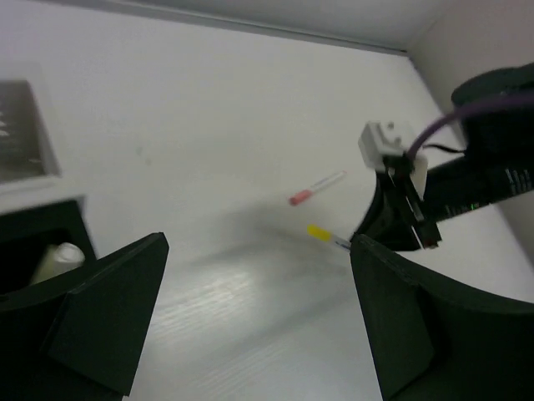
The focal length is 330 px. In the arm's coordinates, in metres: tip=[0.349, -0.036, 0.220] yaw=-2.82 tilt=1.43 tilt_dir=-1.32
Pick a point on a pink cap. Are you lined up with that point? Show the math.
Pink cap: pixel (303, 195)
Spot straight below the gripper: (160, 323)
Offset right in the image: about 0.167 m
Offset up in the image: about 0.185 m
Image right, in the arm's axes = (cos(yaw), sin(yaw)) = (cos(-2.82), sin(-2.82)) = (-0.949, -0.316)
Image up, in the arm's axes = (-sin(yaw), cos(yaw)) = (0.316, -0.949)
Move = offset right * image right + offset up * image up = 0.167 * (-0.949, -0.316) + 0.185 * (0.316, -0.949) = (-0.100, -0.228) m
Target = tip + move = (0.349, -0.036) + (-0.100, -0.228) = (0.249, -0.264) m
Length of the move = sqrt((-0.100)^2 + (-0.228)^2) = 0.249 m
Lined up (within 0.02 m)? 0.249 >= 0.02, so no
